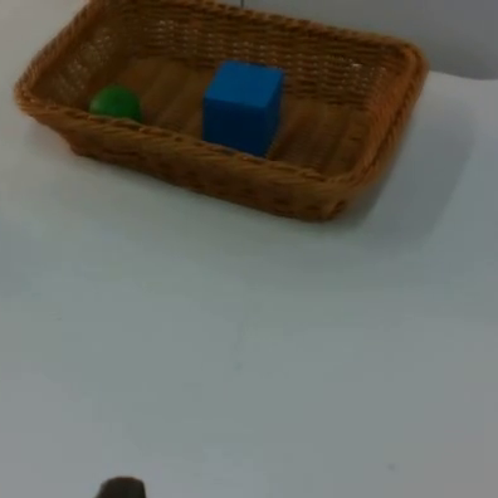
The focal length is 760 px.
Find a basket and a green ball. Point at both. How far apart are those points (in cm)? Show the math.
Basket: pixel (354, 84), depth: about 64.0 cm
Green ball: pixel (116, 101), depth: about 59.8 cm
Offset in the image plane: about 19.5 cm
Depth offset = 64.0 - 59.8 = 4.2 cm
Straight-line distance = sqrt(offset in the image plane^2 + depth offset^2) = sqrt(19.5^2 + 4.2^2) = 19.9 cm
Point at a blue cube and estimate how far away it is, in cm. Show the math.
Position in the image: (242, 97)
Opposite edges: (204, 100), (280, 114)
Size in pixels = sqrt((280 - 204)^2 + (114 - 100)^2) = 77 px
Physical size: about 6.1 cm
Distance from the camera = focal length * physical size / size in pixels = 760 * 6.1 / 77 = 60.2 cm
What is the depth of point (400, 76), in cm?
60.9
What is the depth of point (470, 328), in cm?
50.6
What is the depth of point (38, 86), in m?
0.610
